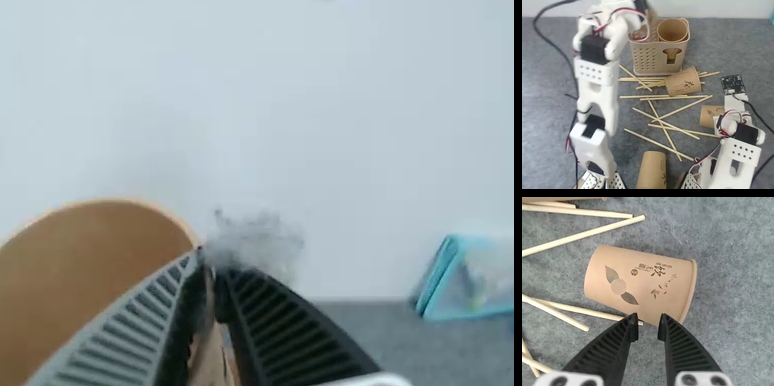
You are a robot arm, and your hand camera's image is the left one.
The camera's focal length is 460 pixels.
### Using depth, how far is the point at x=147, y=318 from the point at x=338, y=47? In meters, please.
~0.357m.

### Estimate the extra distance from the camera to the point at x=338, y=47 compared with the point at x=52, y=1. In meters, please.
~0.072m.

### Camera-to-point at x=147, y=318 range? In meters, please.
~0.097m.

### I'm wondering how far the point at x=1, y=39 is from the point at x=227, y=53. In meters, please.
~0.173m.

### Could you estimate how far the point at x=121, y=372 is from the camera? In meters, please.
~0.085m.

### Which is the more distant of the point at x=130, y=306 and the point at x=227, y=53?
The point at x=227, y=53.

### Estimate depth: the point at x=1, y=39. In meters, please.
~0.344m.

